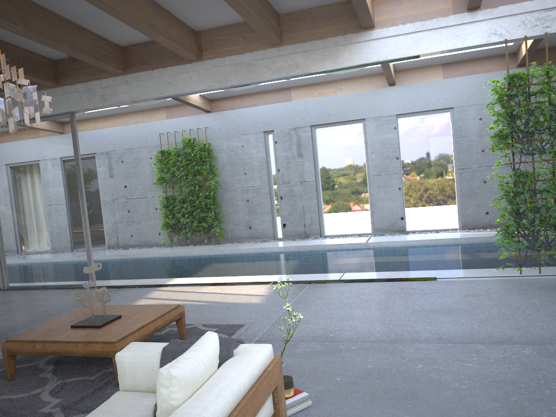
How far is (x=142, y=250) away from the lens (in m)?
11.6

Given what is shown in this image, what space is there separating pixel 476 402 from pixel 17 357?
3.99 meters

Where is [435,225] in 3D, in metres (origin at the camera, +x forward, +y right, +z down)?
(9.99, 3.26, 0.34)

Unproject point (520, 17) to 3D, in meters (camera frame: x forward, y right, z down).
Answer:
(5.35, 2.70, -2.12)

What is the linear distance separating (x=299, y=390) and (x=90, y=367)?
1973mm

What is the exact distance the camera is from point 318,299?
220 inches

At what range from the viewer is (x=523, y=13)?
5343 millimetres

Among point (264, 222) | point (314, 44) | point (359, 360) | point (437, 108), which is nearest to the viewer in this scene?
point (359, 360)

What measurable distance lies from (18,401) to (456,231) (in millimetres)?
8339

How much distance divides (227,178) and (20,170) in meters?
4.54

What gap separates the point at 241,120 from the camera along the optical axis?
1097cm

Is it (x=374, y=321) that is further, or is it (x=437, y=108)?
(x=437, y=108)

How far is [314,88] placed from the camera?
10510 millimetres

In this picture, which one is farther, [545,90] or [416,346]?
[545,90]

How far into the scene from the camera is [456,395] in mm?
2997

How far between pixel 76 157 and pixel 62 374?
4318 millimetres

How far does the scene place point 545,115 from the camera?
17.6 feet

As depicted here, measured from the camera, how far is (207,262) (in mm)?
9303

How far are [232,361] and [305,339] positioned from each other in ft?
6.07

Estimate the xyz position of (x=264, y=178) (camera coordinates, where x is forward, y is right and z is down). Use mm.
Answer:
(10935, -302, -684)

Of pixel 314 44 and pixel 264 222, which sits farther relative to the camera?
pixel 264 222

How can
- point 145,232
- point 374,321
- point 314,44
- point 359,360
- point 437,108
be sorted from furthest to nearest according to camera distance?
1. point 145,232
2. point 437,108
3. point 314,44
4. point 374,321
5. point 359,360

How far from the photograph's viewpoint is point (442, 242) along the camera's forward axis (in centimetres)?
896
